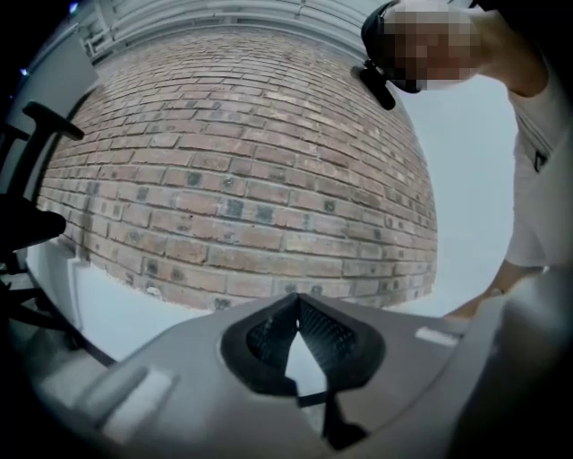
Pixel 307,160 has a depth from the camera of 37 cm.
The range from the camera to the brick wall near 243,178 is 32 cm.
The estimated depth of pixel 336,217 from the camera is 37 cm.
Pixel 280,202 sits 34 cm from the camera.
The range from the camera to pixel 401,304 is 42 cm.
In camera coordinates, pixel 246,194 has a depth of 32 cm.
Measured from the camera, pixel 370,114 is 51 cm away.
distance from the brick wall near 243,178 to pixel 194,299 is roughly 32 cm
